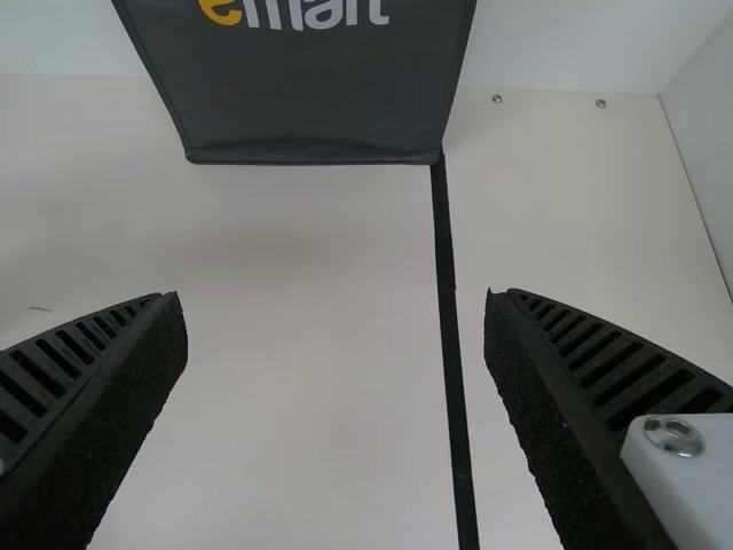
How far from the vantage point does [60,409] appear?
0.072 m

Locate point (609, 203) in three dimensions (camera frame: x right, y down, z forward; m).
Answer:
(0.285, -0.084, 0.525)

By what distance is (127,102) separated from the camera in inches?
22.07

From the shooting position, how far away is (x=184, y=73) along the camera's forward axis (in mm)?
413

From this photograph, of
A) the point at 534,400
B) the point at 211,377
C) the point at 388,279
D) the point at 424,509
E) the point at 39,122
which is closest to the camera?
the point at 534,400

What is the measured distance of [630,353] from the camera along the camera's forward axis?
0.277ft

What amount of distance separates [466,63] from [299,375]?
0.429 meters

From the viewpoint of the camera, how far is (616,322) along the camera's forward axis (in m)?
0.461

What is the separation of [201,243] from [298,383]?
0.186m

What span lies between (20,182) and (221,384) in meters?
0.342

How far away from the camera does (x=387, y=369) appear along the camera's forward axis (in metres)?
0.431

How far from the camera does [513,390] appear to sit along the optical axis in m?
0.097

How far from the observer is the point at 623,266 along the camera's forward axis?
19.28 inches

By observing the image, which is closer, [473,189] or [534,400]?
[534,400]

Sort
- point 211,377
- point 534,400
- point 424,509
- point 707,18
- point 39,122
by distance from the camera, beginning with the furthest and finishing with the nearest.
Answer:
point 39,122 > point 707,18 > point 211,377 > point 424,509 > point 534,400

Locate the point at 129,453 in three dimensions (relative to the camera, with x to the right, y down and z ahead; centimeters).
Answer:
(-4.6, 3.5, 8.7)

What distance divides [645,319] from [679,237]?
4.71 inches

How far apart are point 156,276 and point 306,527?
282 mm

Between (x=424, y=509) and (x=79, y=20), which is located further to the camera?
(x=79, y=20)

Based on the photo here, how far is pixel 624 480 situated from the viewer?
0.202 feet

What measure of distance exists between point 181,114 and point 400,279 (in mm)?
285

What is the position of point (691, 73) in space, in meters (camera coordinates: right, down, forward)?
(0.394, -0.244, 0.542)
